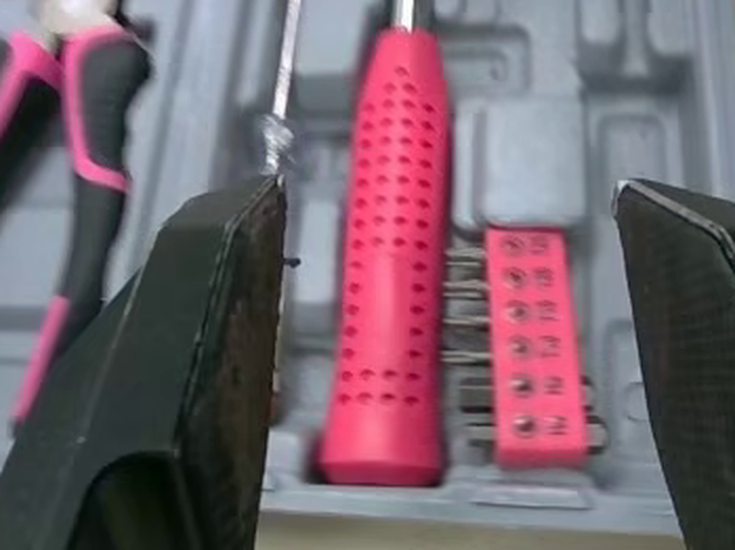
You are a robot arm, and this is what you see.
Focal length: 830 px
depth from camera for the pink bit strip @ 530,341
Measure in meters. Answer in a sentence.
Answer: Relative to the camera, the pink bit strip @ 530,341 sits at a depth of 0.157 m.
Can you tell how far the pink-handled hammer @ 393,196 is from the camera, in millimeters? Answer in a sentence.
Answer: In camera coordinates, the pink-handled hammer @ 393,196 has a depth of 172 mm.
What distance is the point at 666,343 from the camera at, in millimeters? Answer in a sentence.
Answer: The point at 666,343 is at a depth of 87 mm.
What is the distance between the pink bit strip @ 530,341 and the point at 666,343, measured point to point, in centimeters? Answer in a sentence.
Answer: The Euclidean distance from the pink bit strip @ 530,341 to the point at 666,343 measures 7.0 cm.
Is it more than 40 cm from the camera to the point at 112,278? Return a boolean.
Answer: False
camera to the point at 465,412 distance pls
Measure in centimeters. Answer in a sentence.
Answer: Relative to the camera, the point at 465,412 sits at a depth of 16.4 cm.
